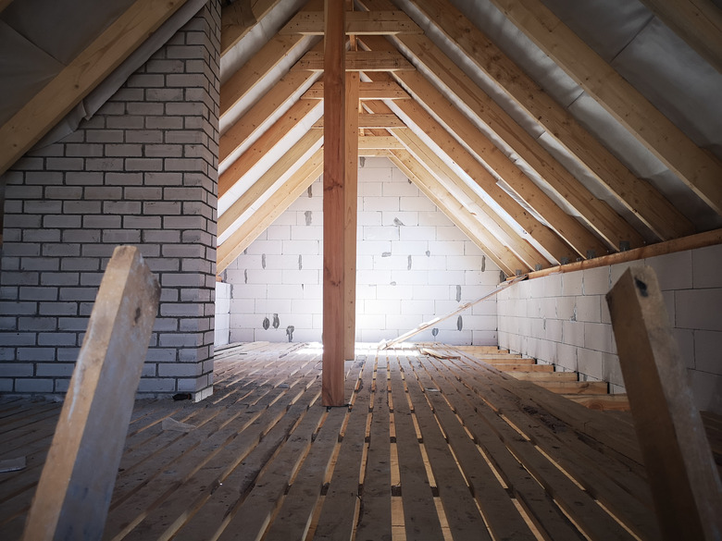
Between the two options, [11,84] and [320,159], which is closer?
[11,84]

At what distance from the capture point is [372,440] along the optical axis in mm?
2451

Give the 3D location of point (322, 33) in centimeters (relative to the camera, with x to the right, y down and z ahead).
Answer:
(-37, -228, 496)

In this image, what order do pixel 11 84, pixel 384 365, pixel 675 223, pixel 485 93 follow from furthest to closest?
1. pixel 384 365
2. pixel 485 93
3. pixel 675 223
4. pixel 11 84

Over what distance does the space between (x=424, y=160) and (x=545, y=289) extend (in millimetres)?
2403

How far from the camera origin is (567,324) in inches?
217

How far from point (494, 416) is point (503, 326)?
5.80 metres

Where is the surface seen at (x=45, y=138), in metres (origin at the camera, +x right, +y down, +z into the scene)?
(-2.12, -0.89, 3.46)

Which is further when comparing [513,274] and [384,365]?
[513,274]

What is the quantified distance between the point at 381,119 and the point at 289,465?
19.6 feet

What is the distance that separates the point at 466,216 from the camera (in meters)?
7.95

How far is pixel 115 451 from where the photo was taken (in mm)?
988

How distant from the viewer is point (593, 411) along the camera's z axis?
311 centimetres

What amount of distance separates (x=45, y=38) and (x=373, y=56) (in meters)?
3.47

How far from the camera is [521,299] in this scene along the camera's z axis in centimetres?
735

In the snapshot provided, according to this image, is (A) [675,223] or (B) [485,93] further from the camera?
(B) [485,93]

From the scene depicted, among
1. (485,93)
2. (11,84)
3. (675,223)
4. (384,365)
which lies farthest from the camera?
(384,365)

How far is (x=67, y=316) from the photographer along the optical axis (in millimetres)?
3414

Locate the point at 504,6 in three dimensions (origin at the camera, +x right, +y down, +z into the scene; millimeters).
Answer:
(870, -1594, 3113)

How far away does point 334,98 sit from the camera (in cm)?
334

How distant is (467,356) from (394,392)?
3.07 meters

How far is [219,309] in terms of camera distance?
825cm

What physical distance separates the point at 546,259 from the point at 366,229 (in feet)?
11.5
